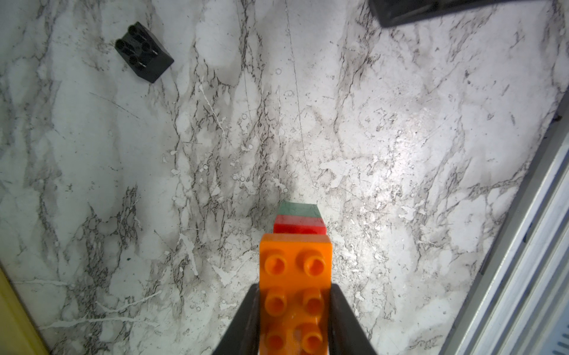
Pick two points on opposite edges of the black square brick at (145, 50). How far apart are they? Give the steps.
Real size: about 3.2 cm
Edges: (128, 65), (157, 40)
Size in pixels = sqrt((157 - 128)^2 + (65 - 40)^2) = 38 px
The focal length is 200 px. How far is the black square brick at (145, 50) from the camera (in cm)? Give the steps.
Distance = focal length * real size / size in pixels = 200 * 3.2 / 38 = 16.8 cm
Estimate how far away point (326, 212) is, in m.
0.207
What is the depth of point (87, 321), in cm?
21.7
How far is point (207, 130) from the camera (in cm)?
19.5
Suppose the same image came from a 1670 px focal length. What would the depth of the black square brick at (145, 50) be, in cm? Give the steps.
Distance = focal length * real size / size in pixels = 1670 * 3.2 / 38 = 140.6 cm
